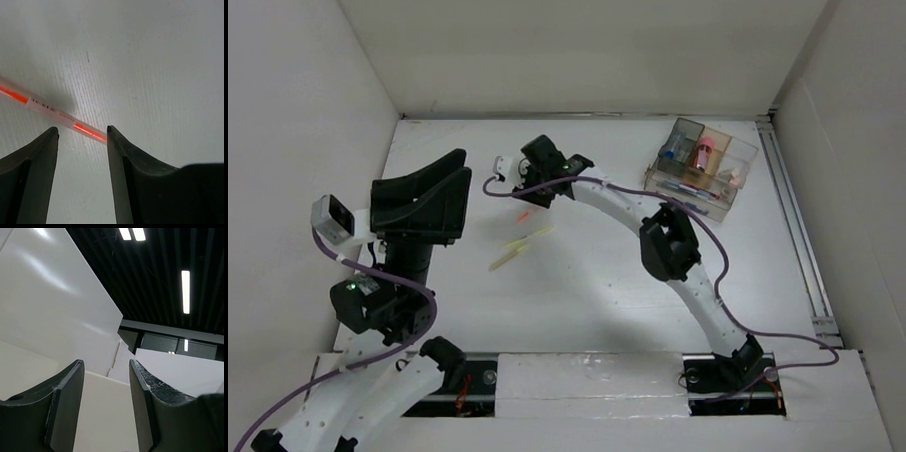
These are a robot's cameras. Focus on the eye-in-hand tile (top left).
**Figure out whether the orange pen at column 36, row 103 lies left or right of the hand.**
From what I can see, left.

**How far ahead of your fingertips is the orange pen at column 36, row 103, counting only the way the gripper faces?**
About 1.3 in.

